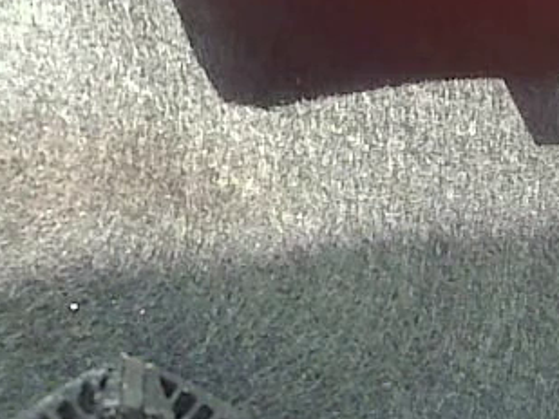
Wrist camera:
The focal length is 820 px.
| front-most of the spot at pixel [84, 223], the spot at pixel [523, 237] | The spot at pixel [84, 223]. |
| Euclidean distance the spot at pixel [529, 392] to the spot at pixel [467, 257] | 3.1 centimeters. |
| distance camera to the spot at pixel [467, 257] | 18.2 centimeters. |
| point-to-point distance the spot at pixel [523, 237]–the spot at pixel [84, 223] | 9.7 centimeters. |
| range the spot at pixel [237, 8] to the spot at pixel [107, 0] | 2.8 centimeters. |
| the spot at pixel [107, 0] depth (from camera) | 16.4 centimeters. |
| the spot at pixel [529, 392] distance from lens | 18.1 centimeters. |
